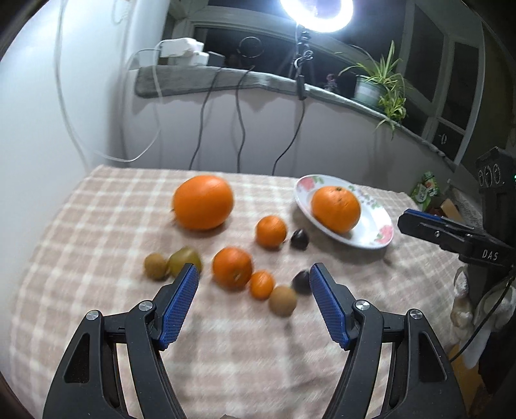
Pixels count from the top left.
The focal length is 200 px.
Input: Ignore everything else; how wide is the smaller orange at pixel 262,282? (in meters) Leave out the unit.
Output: 0.023
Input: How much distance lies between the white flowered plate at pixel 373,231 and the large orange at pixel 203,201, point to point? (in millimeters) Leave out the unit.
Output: 258
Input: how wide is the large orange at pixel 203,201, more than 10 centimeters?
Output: No
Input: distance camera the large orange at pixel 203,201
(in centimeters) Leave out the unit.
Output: 20.9
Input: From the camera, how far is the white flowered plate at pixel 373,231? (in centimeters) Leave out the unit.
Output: 27.6
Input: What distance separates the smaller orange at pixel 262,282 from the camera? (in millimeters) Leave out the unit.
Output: 174
